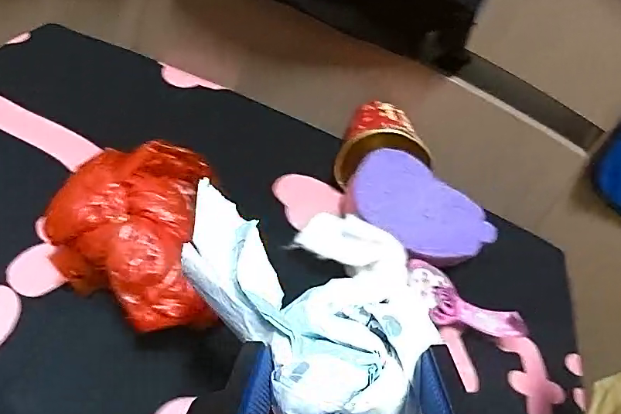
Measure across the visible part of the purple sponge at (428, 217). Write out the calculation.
Actual span ≈ 10.5 cm
Edge pixels: (358, 168), (478, 252)
Span in pixels = √((478 − 358)² + (252 − 168)²) = 146 px
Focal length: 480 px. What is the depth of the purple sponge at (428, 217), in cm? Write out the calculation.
Distance = focal length × actual span / span in pixels = 480 × 10.5 / 146 = 34.5 cm
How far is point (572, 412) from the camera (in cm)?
30.1
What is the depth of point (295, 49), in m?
0.40
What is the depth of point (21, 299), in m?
0.21
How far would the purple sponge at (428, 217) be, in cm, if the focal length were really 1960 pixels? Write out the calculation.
Distance = focal length × actual span / span in pixels = 1960 × 10.5 / 146 = 141.0 cm
